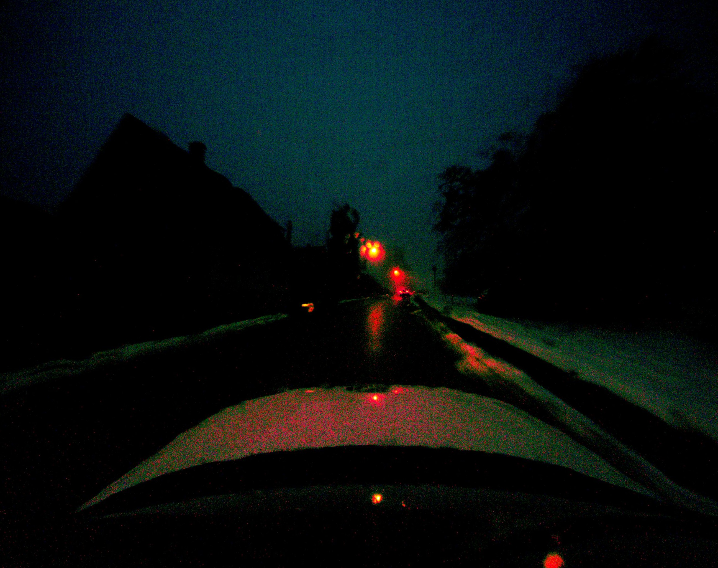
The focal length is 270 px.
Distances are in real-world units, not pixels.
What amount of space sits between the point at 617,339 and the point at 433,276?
36.3ft

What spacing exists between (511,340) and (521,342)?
0.40m

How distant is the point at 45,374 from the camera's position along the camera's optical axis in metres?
4.60

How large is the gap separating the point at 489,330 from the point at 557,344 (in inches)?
83.2

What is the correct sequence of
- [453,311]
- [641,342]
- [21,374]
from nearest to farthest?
[21,374]
[641,342]
[453,311]

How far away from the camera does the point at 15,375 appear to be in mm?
4347

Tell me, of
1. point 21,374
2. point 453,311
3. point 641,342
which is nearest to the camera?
point 21,374

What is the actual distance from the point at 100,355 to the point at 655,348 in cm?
1128

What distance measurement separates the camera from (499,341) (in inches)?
252

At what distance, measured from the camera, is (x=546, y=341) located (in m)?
5.51

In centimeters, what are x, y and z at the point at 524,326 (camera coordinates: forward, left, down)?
(759, -454, 122)

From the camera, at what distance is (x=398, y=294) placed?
4695 cm

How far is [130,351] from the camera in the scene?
6136 mm

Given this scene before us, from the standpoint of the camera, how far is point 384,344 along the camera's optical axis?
7.01m

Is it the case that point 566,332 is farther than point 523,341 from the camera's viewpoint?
Yes

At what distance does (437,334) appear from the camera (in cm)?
765

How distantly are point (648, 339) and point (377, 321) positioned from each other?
7.76 meters

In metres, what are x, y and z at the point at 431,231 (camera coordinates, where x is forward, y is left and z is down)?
(12.99, -3.28, -2.42)

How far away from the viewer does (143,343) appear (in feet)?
22.3

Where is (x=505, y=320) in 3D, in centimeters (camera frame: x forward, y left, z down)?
(897, -473, 126)

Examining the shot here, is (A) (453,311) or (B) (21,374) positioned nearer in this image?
(B) (21,374)

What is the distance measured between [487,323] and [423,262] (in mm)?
9013
